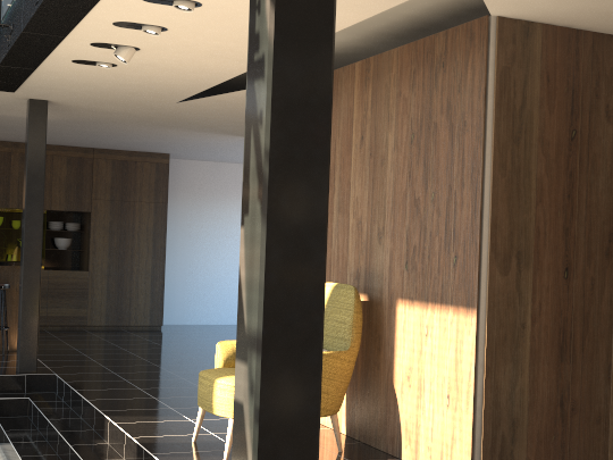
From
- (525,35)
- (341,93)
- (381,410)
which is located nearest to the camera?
(525,35)

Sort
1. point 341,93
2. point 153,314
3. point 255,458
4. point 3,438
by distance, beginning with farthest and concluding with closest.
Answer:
point 153,314, point 3,438, point 341,93, point 255,458

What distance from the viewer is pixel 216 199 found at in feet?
55.2

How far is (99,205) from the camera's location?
15.2 metres

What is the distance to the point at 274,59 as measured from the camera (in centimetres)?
252

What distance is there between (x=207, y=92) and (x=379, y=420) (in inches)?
220

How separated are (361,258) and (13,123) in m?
6.75

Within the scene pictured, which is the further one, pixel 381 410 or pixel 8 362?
pixel 8 362

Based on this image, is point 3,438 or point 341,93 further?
point 3,438

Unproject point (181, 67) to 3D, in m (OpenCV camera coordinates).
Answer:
(-0.97, -1.26, 7.92)

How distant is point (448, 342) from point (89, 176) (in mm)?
10227

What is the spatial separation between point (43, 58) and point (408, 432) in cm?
392

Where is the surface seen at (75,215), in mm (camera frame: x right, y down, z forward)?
(-3569, -226, 15900)

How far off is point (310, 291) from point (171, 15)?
393cm

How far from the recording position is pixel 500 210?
5.69 m

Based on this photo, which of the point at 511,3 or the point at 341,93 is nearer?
the point at 511,3

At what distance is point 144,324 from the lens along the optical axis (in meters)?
15.5

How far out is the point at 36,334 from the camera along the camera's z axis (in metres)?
10.1

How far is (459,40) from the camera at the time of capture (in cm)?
595

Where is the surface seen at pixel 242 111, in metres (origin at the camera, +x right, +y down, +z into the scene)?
(-0.65, -1.20, 10.36)

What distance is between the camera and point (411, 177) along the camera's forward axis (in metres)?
6.44

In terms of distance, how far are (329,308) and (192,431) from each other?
4.51 ft

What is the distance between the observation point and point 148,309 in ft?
50.9
